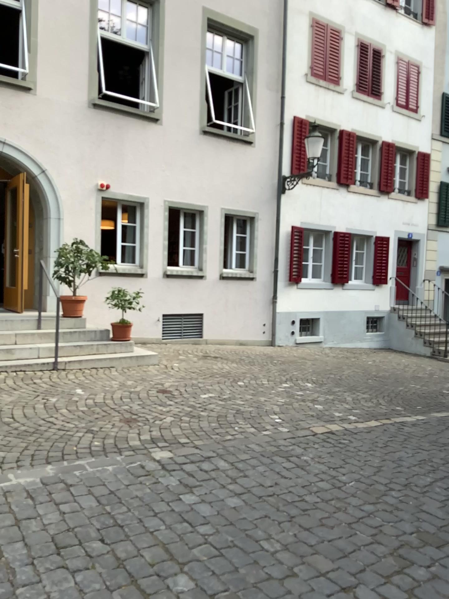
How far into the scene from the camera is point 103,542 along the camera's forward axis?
2.59 m

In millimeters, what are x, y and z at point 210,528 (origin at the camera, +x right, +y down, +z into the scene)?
(-86, 1323, 2826)

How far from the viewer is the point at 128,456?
392cm

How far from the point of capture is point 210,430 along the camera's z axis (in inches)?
188

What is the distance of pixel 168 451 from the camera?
410 cm

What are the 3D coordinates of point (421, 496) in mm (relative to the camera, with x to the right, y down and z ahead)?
(1382, 1401, 3488)

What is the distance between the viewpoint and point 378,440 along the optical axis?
15.8ft

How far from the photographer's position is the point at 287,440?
4660 millimetres

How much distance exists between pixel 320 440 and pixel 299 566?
228 cm

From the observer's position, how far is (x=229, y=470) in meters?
3.80

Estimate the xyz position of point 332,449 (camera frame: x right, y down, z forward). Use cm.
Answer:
(96, 137, 446)

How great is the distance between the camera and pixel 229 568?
2438mm

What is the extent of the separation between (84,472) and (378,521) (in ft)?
6.63

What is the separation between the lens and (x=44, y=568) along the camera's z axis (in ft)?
7.66
